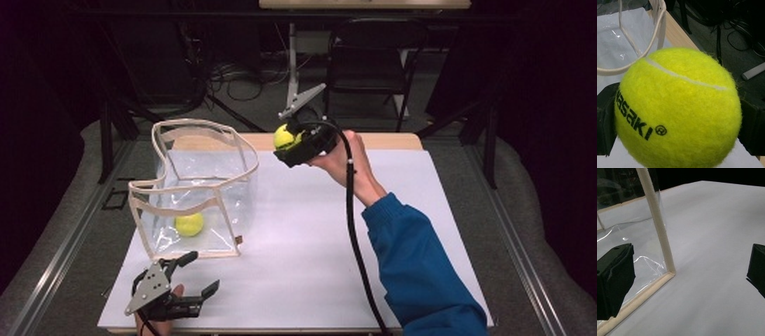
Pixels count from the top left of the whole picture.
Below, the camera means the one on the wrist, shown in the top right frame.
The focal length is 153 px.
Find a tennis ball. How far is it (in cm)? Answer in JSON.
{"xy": [676, 108], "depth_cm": 5.9}
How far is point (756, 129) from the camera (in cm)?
7.1
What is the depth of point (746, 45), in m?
1.551
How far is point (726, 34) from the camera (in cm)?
156.7
